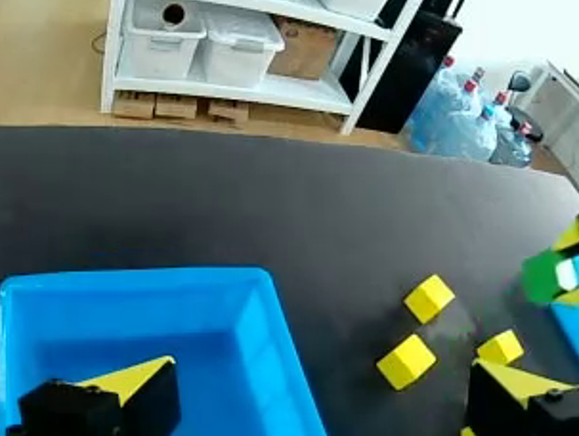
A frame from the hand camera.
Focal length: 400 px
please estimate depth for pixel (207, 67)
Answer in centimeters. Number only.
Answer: 149.2
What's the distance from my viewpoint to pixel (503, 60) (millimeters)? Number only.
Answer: 2355
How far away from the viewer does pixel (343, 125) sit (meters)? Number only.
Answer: 1.904
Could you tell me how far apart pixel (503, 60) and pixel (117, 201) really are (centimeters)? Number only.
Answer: 280.9
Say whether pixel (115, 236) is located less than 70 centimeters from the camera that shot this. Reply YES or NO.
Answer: YES
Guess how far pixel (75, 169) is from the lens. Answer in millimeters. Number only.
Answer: 342
